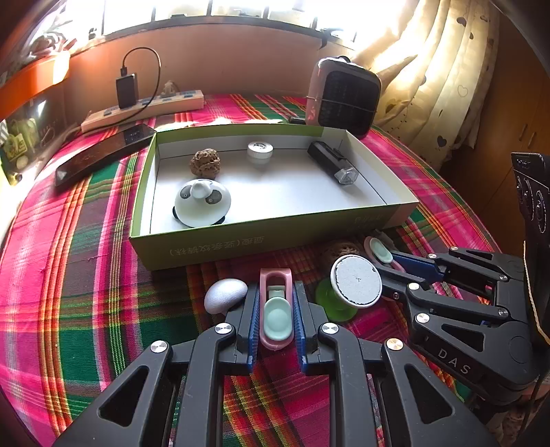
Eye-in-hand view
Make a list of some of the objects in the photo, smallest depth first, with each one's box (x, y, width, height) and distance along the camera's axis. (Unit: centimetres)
white oval object: [204, 279, 44, 35], 10.2 cm
brown walnut: [320, 240, 40, 34], 13.5 cm
white panda figurine: [173, 179, 58, 48], 14.5 cm
brown walnut: [190, 149, 30, 31], 17.3 cm
green cardboard box: [130, 124, 288, 146], 19.0 cm
white round cap: [247, 141, 26, 18], 20.5 cm
black power adapter: [116, 63, 23, 46], 24.1 cm
black portable speaker: [306, 56, 75, 83], 25.4 cm
power strip: [81, 90, 123, 42], 31.0 cm

